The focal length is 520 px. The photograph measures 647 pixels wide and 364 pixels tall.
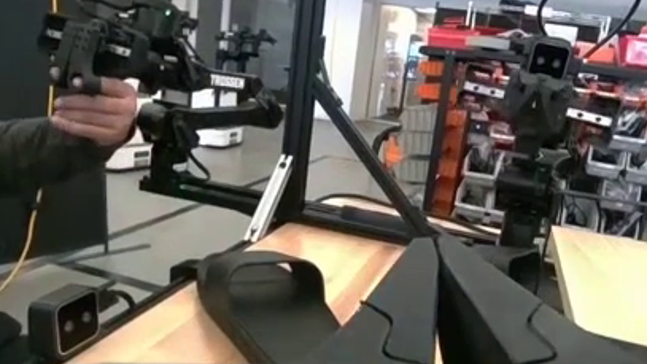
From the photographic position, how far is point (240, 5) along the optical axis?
453.7cm

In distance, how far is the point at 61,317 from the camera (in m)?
0.433

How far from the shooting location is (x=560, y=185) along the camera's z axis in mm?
679

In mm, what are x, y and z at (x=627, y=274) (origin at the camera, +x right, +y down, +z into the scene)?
(211, 64, 334)

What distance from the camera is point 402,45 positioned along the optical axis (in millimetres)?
4483

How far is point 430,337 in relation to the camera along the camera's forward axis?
0.206 ft

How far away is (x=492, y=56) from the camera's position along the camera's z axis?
84.42 inches

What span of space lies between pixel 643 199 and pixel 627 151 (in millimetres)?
199

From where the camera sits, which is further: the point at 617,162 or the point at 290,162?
the point at 617,162

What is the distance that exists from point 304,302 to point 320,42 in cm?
41.5

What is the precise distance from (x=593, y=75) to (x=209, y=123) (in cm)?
164.6

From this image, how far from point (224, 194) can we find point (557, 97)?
1.807 ft

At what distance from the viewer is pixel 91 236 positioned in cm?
241.8

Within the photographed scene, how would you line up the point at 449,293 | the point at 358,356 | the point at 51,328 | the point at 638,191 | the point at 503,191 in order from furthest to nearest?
the point at 638,191 → the point at 503,191 → the point at 51,328 → the point at 449,293 → the point at 358,356

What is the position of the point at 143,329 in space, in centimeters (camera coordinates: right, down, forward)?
(-16.5, 13.7, 50.0)

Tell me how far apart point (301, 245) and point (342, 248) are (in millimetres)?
59

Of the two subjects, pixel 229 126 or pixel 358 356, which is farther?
pixel 229 126

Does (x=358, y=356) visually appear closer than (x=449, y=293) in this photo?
Yes

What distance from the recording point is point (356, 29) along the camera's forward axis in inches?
180.52

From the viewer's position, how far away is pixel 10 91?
79.57 inches

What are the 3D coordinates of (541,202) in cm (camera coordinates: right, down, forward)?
(30.1, 2.9, 67.9)

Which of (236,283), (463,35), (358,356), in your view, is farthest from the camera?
(463,35)

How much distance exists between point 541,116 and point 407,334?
532 millimetres
